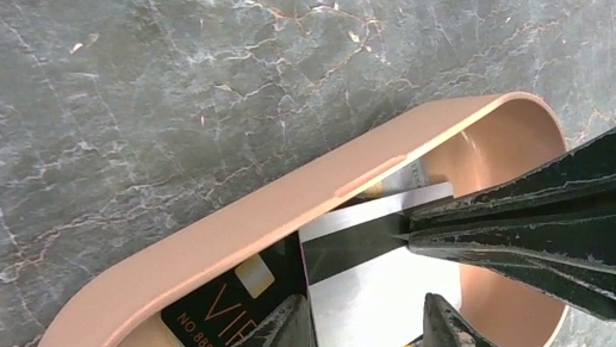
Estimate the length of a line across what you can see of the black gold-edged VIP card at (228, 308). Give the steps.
Actual size ≈ 3.9 cm
Edges: (178, 338), (302, 264)
Size in pixels = √((302 - 178)² + (338 - 264)²) = 144 px
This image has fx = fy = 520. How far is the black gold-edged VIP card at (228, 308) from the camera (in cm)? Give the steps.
Depth = focal length × actual size / size in pixels = 520 × 3.9 / 144 = 14.1 cm
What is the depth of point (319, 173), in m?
0.145
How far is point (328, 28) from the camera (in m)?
0.166
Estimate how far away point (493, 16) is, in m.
0.222
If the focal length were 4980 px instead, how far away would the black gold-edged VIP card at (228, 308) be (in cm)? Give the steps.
Depth = focal length × actual size / size in pixels = 4980 × 3.9 / 144 = 134.9 cm
